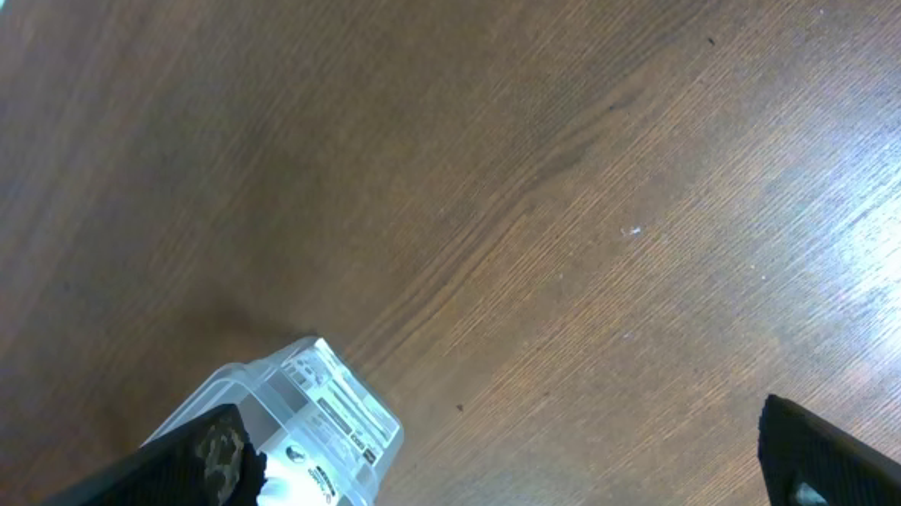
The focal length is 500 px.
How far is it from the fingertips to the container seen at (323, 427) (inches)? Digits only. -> 10.1
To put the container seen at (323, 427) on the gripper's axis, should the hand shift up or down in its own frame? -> down
